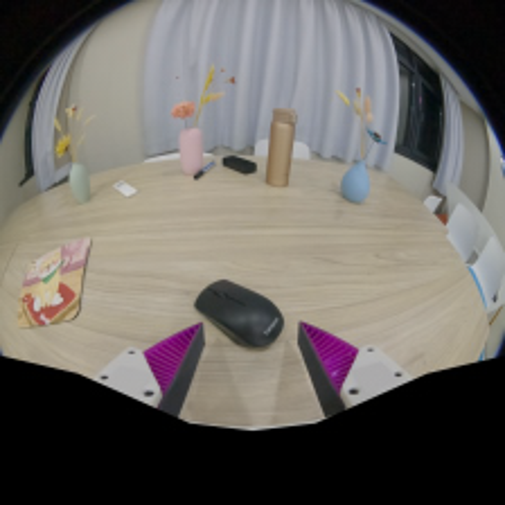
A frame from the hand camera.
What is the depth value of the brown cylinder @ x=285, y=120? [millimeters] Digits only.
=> 394
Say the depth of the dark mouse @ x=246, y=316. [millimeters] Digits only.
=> 197
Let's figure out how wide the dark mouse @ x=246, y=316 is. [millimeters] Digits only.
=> 55
